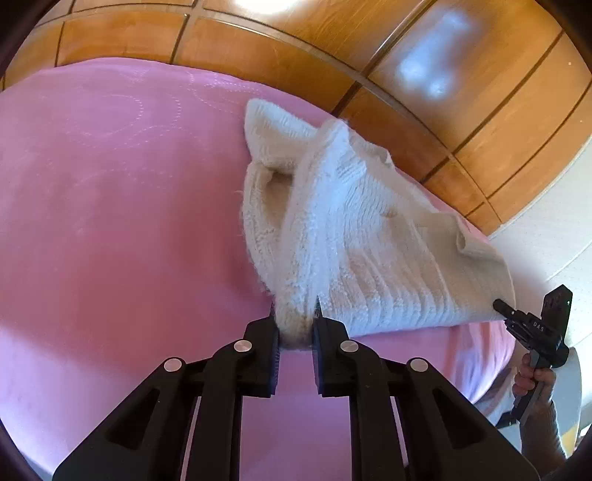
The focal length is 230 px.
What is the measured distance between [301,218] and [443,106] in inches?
22.06

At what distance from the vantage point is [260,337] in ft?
0.277

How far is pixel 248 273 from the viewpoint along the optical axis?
0.160 m

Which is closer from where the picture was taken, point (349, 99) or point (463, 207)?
point (349, 99)

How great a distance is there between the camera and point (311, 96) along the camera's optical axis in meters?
0.406

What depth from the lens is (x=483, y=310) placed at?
21.3 cm

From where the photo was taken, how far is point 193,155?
7.53 inches

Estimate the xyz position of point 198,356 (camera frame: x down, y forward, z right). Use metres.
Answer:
(0.066, 0.112, -0.057)

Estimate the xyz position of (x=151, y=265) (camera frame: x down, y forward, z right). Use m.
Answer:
(0.013, 0.125, -0.094)

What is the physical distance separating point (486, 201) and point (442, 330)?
2.533ft

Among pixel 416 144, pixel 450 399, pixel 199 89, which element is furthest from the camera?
pixel 416 144

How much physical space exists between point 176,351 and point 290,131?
0.262 meters

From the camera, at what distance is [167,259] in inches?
5.24

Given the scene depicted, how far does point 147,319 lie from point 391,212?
285 mm

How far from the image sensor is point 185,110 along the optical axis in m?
0.221

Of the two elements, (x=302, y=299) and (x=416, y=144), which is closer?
(x=302, y=299)

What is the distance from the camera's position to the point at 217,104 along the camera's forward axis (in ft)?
0.846
